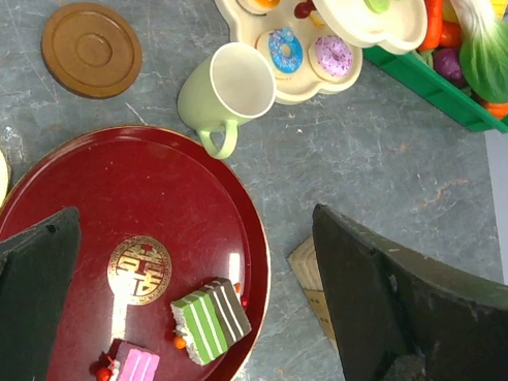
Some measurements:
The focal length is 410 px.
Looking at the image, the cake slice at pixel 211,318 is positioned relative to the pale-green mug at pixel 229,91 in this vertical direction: down.
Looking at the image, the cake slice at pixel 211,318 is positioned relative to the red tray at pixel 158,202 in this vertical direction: down.
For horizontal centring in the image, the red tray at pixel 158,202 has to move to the right.
